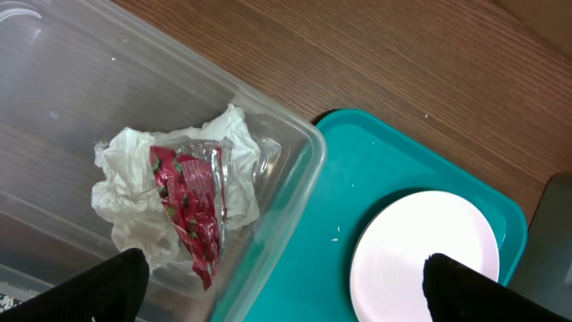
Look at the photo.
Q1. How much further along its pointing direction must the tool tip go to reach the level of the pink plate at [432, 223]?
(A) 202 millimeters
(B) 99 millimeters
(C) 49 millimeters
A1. A

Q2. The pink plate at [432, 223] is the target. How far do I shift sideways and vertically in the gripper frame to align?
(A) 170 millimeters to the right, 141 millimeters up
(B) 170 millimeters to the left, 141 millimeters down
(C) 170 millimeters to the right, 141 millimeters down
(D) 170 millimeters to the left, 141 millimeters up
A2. C

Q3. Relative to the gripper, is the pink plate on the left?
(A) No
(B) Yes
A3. A

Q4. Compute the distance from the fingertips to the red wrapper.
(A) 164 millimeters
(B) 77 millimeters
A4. A

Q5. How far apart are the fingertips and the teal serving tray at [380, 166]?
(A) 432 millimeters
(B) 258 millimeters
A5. B

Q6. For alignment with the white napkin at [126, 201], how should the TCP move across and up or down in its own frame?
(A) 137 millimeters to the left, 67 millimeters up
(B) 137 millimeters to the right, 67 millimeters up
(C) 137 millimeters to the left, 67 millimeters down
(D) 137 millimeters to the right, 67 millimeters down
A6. C

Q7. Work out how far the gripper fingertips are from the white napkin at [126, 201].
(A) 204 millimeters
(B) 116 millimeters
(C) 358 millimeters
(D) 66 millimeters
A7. A

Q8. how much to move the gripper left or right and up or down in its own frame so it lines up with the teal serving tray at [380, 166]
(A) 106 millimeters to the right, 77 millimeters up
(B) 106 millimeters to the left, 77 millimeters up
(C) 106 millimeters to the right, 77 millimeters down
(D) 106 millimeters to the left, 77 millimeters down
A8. C

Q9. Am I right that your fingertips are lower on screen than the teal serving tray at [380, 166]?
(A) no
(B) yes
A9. B

